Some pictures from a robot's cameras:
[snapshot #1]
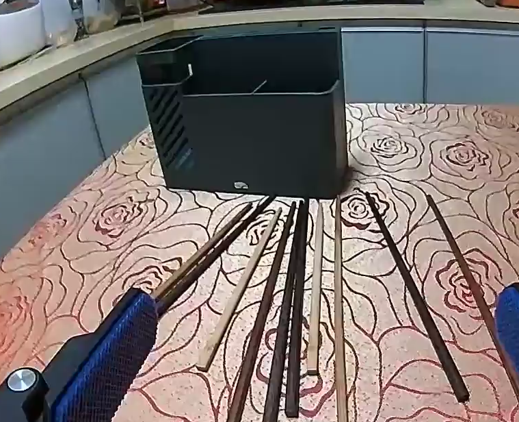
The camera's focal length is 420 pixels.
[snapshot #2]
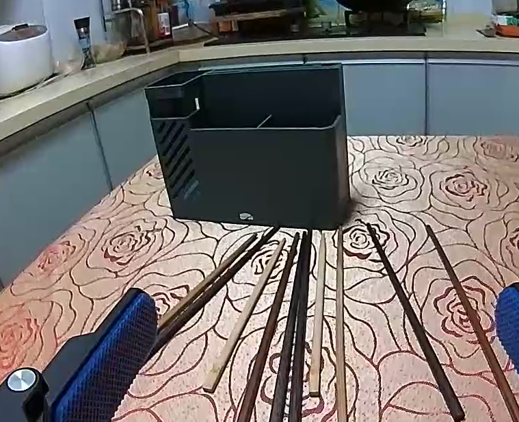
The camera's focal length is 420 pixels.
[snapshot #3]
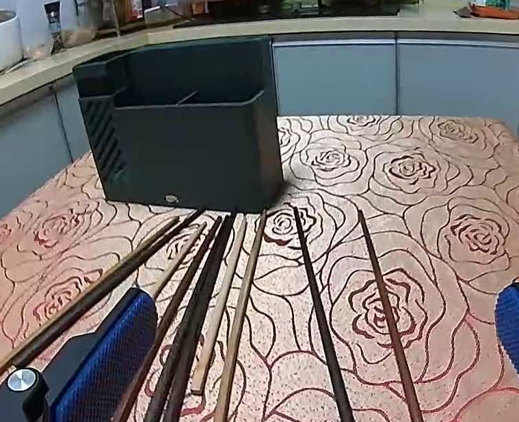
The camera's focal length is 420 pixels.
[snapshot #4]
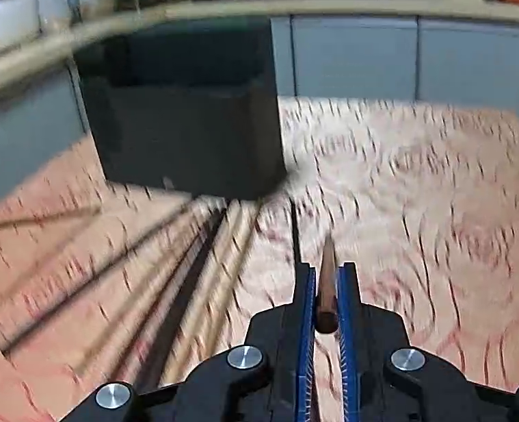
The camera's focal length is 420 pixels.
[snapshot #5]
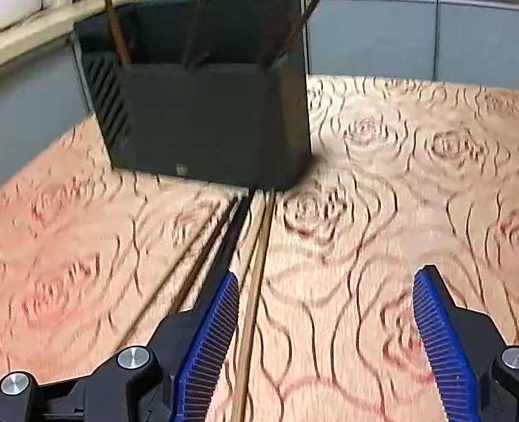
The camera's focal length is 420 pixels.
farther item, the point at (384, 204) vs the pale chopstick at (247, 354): point at (384, 204)
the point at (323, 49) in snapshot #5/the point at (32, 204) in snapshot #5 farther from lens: point at (323, 49) in snapshot #5
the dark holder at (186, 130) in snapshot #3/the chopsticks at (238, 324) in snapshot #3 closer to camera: chopsticks
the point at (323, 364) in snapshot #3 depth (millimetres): 250
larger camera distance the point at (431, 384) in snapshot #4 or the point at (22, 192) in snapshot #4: point at (22, 192) in snapshot #4
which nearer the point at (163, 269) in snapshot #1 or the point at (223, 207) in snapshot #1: point at (163, 269) in snapshot #1
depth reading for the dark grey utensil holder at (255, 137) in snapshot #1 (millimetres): 417
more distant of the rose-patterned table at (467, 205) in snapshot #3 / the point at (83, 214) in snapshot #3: point at (83, 214) in snapshot #3
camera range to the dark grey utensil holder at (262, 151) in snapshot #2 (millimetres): 423
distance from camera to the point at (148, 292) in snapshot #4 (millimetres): 321
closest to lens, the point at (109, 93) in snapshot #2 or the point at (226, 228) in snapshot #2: point at (226, 228) in snapshot #2
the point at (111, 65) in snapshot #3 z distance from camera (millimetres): 401
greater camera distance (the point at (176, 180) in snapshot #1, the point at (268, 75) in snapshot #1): point at (176, 180) in snapshot #1
